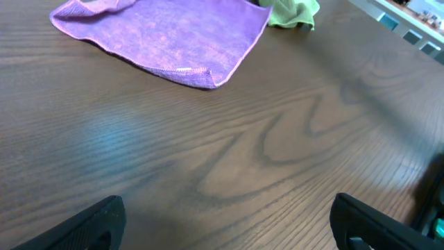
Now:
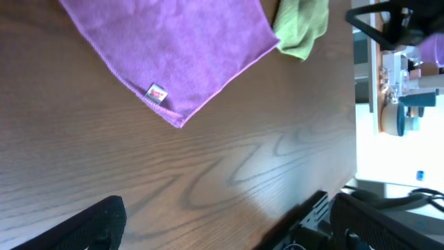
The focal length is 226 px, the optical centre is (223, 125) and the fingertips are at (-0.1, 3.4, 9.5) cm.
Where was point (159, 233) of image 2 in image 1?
[248, 195]
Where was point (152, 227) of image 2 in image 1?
[236, 188]
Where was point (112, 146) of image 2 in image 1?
[157, 117]
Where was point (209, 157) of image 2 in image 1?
[266, 113]
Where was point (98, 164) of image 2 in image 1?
[150, 132]
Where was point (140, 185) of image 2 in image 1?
[200, 146]
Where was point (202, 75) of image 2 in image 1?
[217, 56]
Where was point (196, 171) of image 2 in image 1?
[258, 127]
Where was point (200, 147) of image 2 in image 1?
[249, 107]
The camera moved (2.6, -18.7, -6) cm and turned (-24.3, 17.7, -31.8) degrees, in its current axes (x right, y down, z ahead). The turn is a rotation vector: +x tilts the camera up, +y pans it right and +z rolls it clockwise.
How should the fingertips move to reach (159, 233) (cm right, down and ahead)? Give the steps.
In image 1: (248, 195)
Lens distortion: small
With the camera's turn undone = (248, 195) rotated by (24.3, -17.7, 31.8) degrees = (166, 85)
Disparity in y = 85 - 233 = -148 px
Pixels from centre = 85 - 125 = -40 px
Depth = (focal length × move down - pixels from centre × move ahead) / disparity = (226 × (-18.7) - (-40) × (-6)) / (-148) = (-4226.2 - 240) / (-148) = -4466.2 / (-148) = 30.2 cm
Right of the camera ≈ -8.7 cm
Down from the camera ≈ 14.6 cm
Offset = (right, down, depth) - fingertips = (-8.7, 14.6, 30.2) - (-0.1, 3.4, 9.5) = (-8.6, 11.2, 20.7) cm
Between the fingers? no
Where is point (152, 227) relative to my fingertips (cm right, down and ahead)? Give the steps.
In image 1: (236, 188)
Lens distortion: small
With the camera's turn undone = (236, 188) rotated by (24.3, -17.7, 31.8) degrees = (158, 73)
Disparity in y = 73 - 227 = -154 px
Pixels from centre = 73 - 125 = -52 px
Depth = (focal length × move down - pixels from centre × move ahead) / disparity = (226 × (-18.7) - (-52) × (-6)) / (-154) = (-4226.2 - 312) / (-154) = -4538.2 / (-154) = 29.5 cm
Right of the camera = (x - centre x) × depth / focal length = (152 - 223) × 29.5 / 226 = -9.3 cm
Down from the camera = (y - centre y) × depth / focal length = (227 - 125) × 29.5 / 226 = 13.3 cm
Offset = (right, down, depth) - fingertips = (-9.3, 13.3, 29.5) - (-0.1, 3.4, 9.5) = (-9.2, 9.9, 20.0) cm
Between the fingers? no
